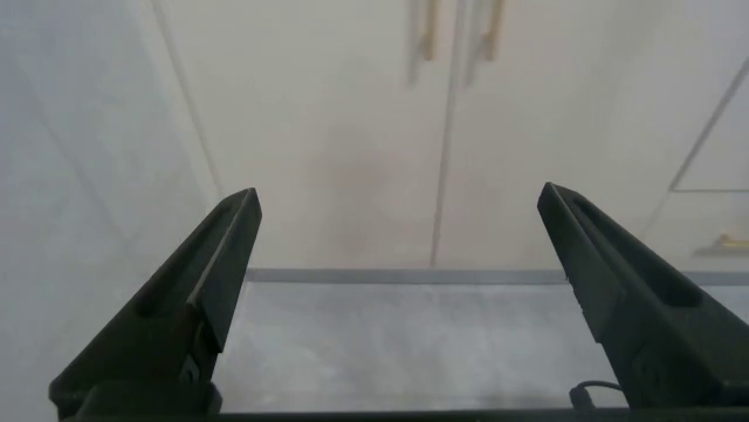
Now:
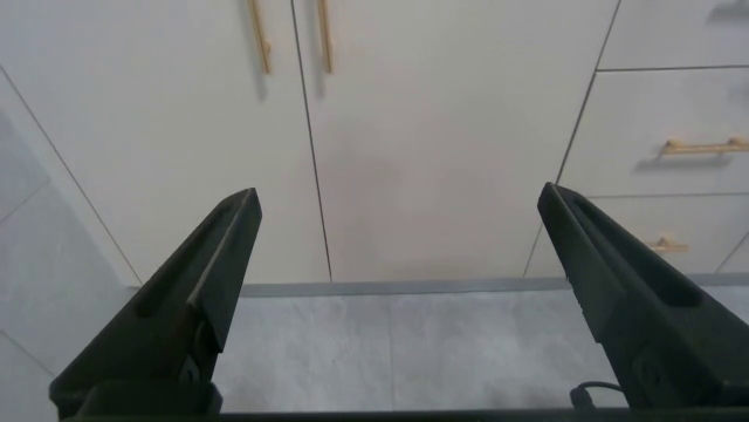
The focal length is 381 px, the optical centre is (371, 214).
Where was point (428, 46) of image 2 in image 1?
[582, 41]
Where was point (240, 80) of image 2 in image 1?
[398, 69]
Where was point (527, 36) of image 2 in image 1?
[677, 33]
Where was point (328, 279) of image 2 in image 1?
[429, 267]
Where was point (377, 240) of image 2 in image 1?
[486, 229]
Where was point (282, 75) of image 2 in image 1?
[439, 65]
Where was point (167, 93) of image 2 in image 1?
[325, 79]
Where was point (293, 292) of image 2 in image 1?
[384, 280]
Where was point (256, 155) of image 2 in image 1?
[394, 142]
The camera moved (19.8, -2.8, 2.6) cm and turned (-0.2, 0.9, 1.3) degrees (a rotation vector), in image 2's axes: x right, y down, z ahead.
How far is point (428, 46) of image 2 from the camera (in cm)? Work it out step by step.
In image 1: (582, 41)
Lens distortion: small
With the camera's turn undone = (582, 41) rotated by (0.2, -0.9, -1.3) degrees = (571, 36)
Parallax in x = 571 - 428 = 143 px
Pixels from centre = 571 - 371 = 200 px
Depth = (focal length · move right - pixels from centre · move ahead) / parallax = (381 · 19.8 - 200 · 2.6) / 143 = (7543.8 - 520) / 143 = 7023.8 / 143 = 49.1 cm
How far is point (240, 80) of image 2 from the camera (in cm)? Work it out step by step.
In image 1: (398, 69)
Lens distortion: small
With the camera's turn undone = (398, 69) rotated by (0.2, -0.9, -1.3) degrees = (389, 67)
Parallax in x = 389 - 240 = 149 px
Pixels from centre = 389 - 371 = 18 px
Depth = (focal length · move right - pixels from centre · move ahead) / parallax = (381 · 19.8 - 18 · 2.6) / 149 = (7543.8 - 46.8) / 149 = 7497 / 149 = 50.3 cm
